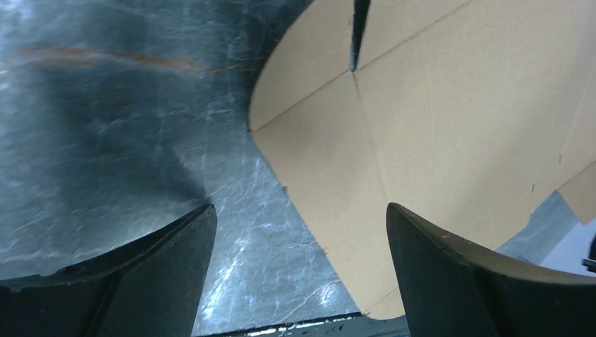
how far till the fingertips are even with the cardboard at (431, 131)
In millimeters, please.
It's 70 millimeters.
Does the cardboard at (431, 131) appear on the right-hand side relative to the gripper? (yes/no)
Yes
